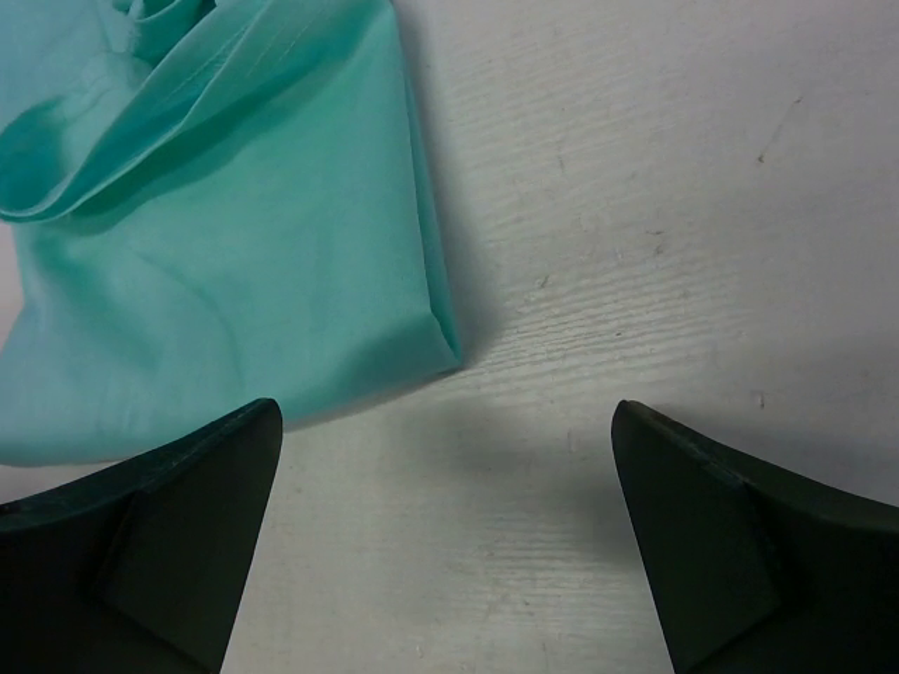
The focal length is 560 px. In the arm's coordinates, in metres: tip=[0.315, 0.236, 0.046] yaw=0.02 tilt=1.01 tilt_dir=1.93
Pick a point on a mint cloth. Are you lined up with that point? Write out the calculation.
Mint cloth: at (217, 204)
Going straight down, the gripper lands at: (492, 397)
Error right in the picture: about -0.126 m
Error up in the picture: about 0.081 m
Picture right, in the arm's axes = (cos(yaw), sin(yaw)) = (cos(0.02), sin(0.02)) = (1.000, 0.020)
Picture up, in the arm's axes = (-sin(yaw), cos(yaw)) = (-0.020, 1.000)
Move = error right * picture right + error up * picture up = -0.126 * (1.000, 0.020) + 0.081 * (-0.020, 1.000) = (-0.128, 0.078) m
New position = tip + move = (0.315, 0.236) + (-0.128, 0.078) = (0.187, 0.314) m
Length of the move = sqrt((-0.128)^2 + 0.078^2) = 0.150 m
Lined up (within 0.02 m)? 0.150 >= 0.02, so no
